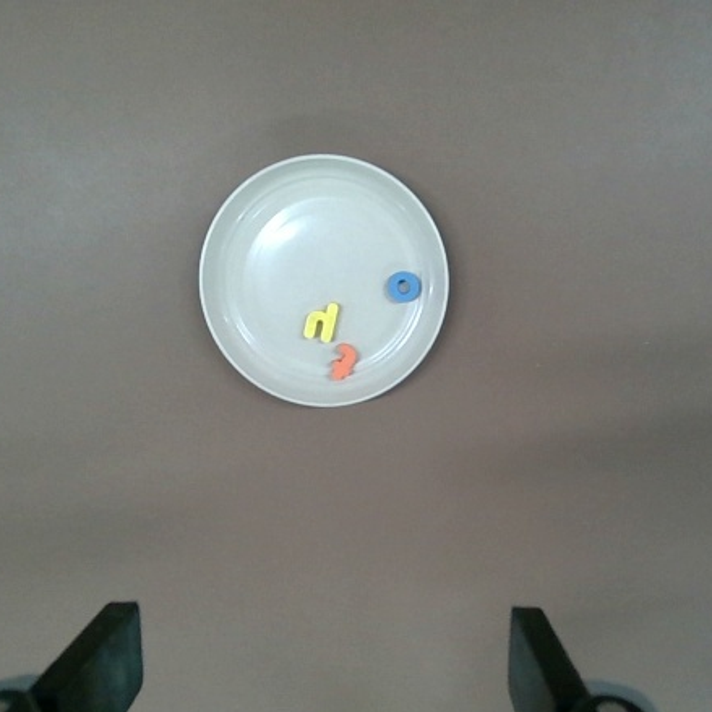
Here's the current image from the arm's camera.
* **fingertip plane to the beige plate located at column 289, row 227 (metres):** 0.363
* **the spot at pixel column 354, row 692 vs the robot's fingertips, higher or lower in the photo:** lower
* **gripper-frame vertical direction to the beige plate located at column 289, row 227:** up
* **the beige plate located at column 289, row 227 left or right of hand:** left
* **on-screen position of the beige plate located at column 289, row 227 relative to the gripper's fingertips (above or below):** above
